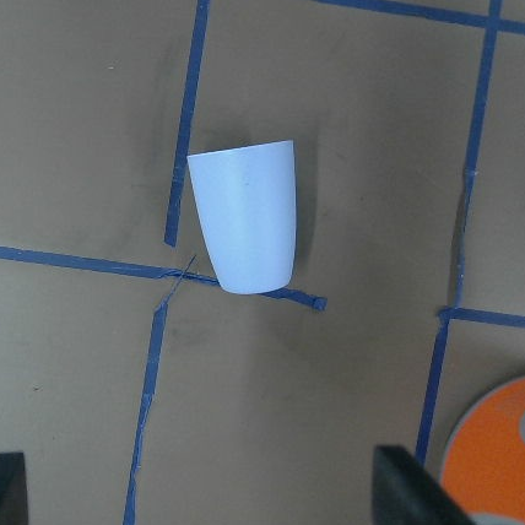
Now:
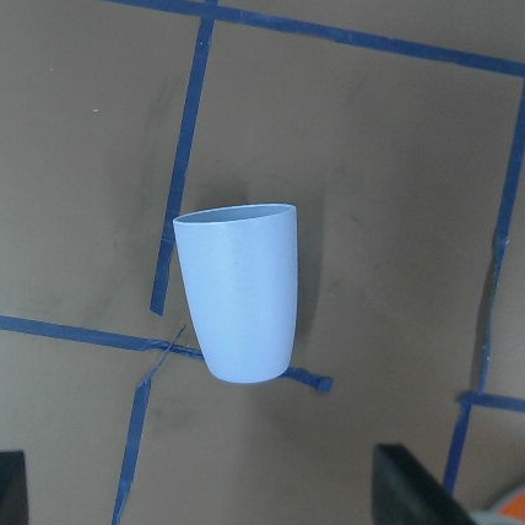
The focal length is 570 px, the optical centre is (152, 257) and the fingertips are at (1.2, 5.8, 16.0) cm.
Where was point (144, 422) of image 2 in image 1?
[162, 341]
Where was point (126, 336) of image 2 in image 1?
[144, 266]
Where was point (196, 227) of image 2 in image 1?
[208, 156]
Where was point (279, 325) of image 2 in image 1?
[283, 240]
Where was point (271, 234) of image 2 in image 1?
[275, 159]
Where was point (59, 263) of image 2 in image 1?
[83, 203]
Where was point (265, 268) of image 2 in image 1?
[267, 190]
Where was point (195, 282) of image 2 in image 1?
[208, 206]
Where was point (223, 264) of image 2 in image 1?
[235, 186]
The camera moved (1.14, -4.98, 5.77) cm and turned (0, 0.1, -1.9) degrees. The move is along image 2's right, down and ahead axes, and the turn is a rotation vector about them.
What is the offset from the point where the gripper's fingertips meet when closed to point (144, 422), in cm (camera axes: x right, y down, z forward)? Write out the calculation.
Match in image 1: (162, 341)
Lens distortion: small
Corrected for the turn = (162, 341) rotated by (0, -0.1, 1.9) degrees = (158, 341)
Parallax in y = 341 − 422 = -81 px
Pixels from centre = 341 − 257 = 84 px
Depth = (focal length × move down − pixels from centre × move ahead) ÷ parallax = (570 × (-4.98) − 84 × 5.77) ÷ (-81) = (-2838.6 − 484.68) ÷ (-81) = -3323.28 ÷ (-81) = 41.0 cm
Right of the camera = (x − centre x) × depth ÷ focal length = (144 − 152) × 41.0 ÷ 570 = -0.6 cm
Down from the camera = (y − centre y) × depth ÷ focal length = (422 − 257) × 41.0 ÷ 570 = 11.9 cm
From the fingertips = (right, down, depth) − fingertips = (-0.6, 11.9, 41.0) − (1.2, 5.8, 16.0) = (-1.8, 6.1, 25.0) cm
Between the fingers? no
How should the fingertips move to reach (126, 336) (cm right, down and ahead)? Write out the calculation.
Match in image 1: (144, 266)
Lens distortion: small
Corrected for the turn = (144, 266) rotated by (0, -0.1, 1.9) degrees = (143, 266)
Parallax in y = 266 − 336 = -70 px
Pixels from centre = 266 − 257 = 9 px
Depth = (focal length × move down − pixels from centre × move ahead) ÷ parallax = (570 × (-4.98) − 9 × 5.77) ÷ (-70) = (-2838.6 − 51.93) ÷ (-70) = -2890.53 ÷ (-70) = 41.3 cm
Right of the camera = (x − centre x) × depth ÷ focal length = (126 − 152) × 41.3 ÷ 570 = -1.9 cm
Down from the camera = (y − centre y) × depth ÷ focal length = (336 − 257) × 41.3 ÷ 570 = 5.7 cm
From the fingertips = (right, down, depth) − fingertips = (-1.9, 5.7, 41.3) − (1.2, 5.8, 16.0) = (-3.1, -0.1, 25.3) cm
Between the fingers? no
